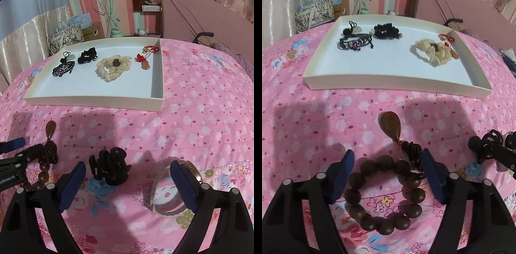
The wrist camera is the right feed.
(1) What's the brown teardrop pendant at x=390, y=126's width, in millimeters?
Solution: 26
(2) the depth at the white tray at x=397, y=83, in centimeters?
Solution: 16.9
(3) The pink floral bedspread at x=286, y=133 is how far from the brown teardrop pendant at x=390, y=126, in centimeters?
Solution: 15.3
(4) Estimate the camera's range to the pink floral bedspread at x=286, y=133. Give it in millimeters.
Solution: 138
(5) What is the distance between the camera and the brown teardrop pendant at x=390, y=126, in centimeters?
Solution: 15.4
